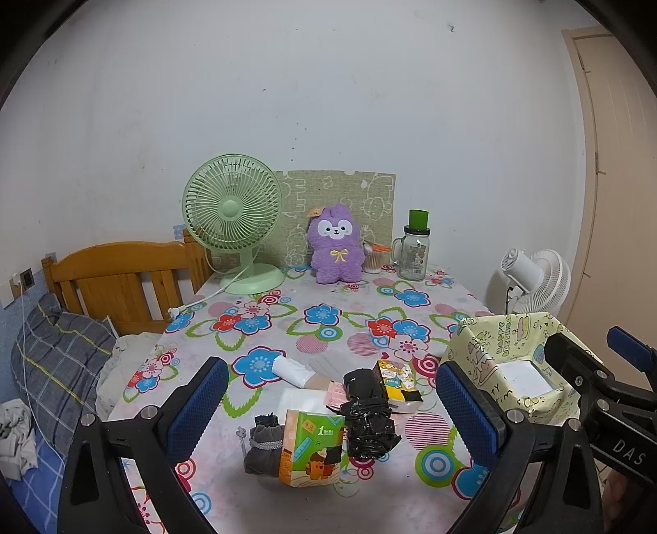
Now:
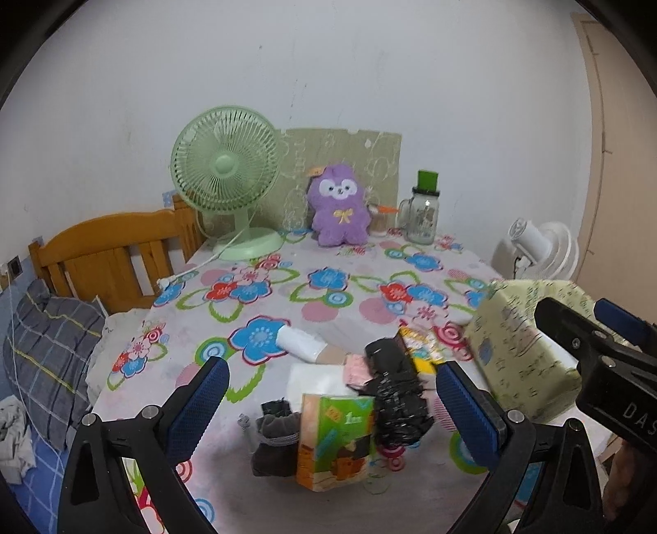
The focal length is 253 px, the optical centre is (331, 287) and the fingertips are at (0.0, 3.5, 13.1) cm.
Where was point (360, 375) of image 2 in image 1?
[339, 399]
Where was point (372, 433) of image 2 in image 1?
[344, 445]
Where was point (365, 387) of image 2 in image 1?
[340, 408]
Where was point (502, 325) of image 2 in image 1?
[467, 358]
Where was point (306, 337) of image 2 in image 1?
[298, 366]
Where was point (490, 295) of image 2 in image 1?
[459, 331]
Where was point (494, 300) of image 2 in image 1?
[461, 335]
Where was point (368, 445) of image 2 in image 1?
[339, 454]
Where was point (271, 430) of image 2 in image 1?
[261, 437]
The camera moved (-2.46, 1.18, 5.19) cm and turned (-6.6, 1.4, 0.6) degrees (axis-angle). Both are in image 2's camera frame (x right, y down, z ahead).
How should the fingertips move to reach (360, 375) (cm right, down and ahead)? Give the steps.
In image 1: (339, 399)
Lens distortion: small
Without the rotation = (339, 399) rotated by (6.6, -1.4, -0.6) degrees = (334, 366)
Shift in x = 334 − 360 = -26 px
Pixels from centre = 334 − 331 = 3 px
Depth = (focal length × move right − pixels from centre × move ahead) / shift = (253 × (-2.46) − 3 × 5.19) / (-26) = (-622.38 − 15.57) / (-26) = -637.95 / (-26) = 24.5 cm
Right of the camera ≈ 3.0 cm
Down from the camera ≈ 9.0 cm
Offset = (right, down, depth) − fingertips = (3.0, 9.0, 24.5) − (0.0, 3.5, 13.1) = (3.0, 5.5, 11.4) cm
Would the fingertips close on that exact spot? no
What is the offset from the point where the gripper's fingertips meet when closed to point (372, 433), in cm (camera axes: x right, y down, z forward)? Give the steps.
In image 1: (344, 445)
Lens distortion: noticeable, but triangulation still works here
Without the rotation = (344, 445) rotated by (6.6, -1.4, -0.6) degrees = (339, 407)
Shift in x = 339 − 372 = -33 px
Pixels from centre = 339 − 331 = 8 px
Depth = (focal length × move right − pixels from centre × move ahead) / shift = (253 × (-2.46) − 8 × 5.19) / (-33) = (-622.38 − 41.52) / (-33) = -663.9 / (-33) = 20.1 cm
Right of the camera ≈ 3.8 cm
Down from the camera ≈ 13.3 cm
Offset = (right, down, depth) − fingertips = (3.8, 13.3, 20.1) − (0.0, 3.5, 13.1) = (3.8, 9.8, 7.0) cm
Would the fingertips close on that exact spot? no
